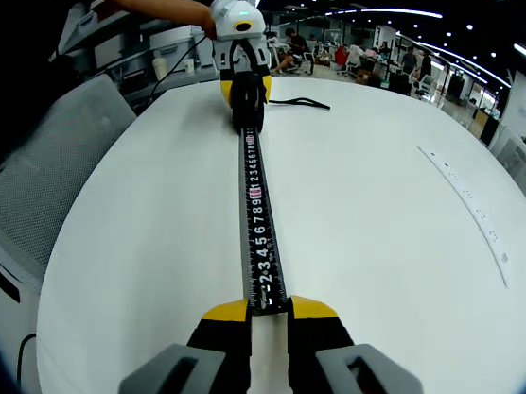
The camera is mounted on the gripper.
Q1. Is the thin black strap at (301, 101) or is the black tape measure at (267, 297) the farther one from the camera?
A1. the thin black strap

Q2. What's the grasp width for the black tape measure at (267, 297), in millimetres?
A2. about 24 millimetres

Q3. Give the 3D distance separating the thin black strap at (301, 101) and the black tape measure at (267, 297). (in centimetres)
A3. about 38.8 centimetres

